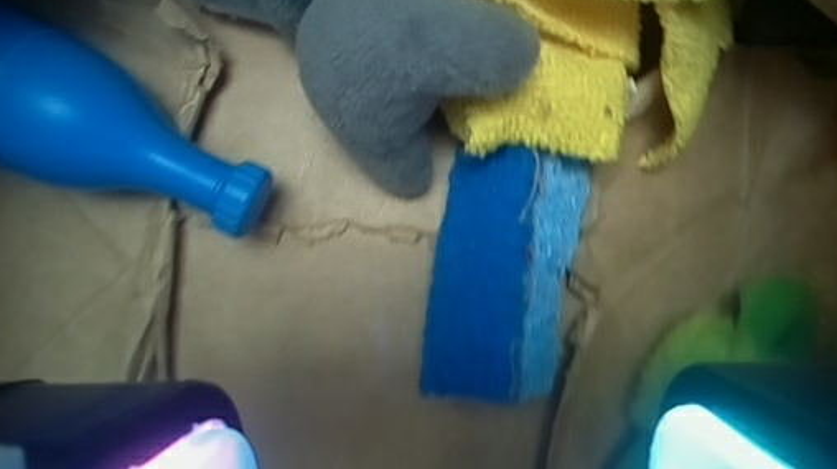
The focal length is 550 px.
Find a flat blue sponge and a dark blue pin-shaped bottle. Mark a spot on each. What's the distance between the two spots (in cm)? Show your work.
Flat blue sponge: at (503, 277), depth ≈ 12.0 cm
Dark blue pin-shaped bottle: at (81, 120), depth ≈ 11.1 cm
Difference in the image plane ≈ 9.5 cm
Depth difference = 12.0 − 11.1 = 0.9 cm
Straight-line distance = √(difference in the image plane² + depth difference²) = √(9.5² + 0.9²) = 9.5 cm
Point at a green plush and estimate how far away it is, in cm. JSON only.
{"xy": [743, 333], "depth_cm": 13.1}
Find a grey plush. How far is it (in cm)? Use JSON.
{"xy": [381, 30], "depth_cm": 9.8}
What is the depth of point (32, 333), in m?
0.135
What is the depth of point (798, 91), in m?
0.144
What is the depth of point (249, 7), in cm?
13.0
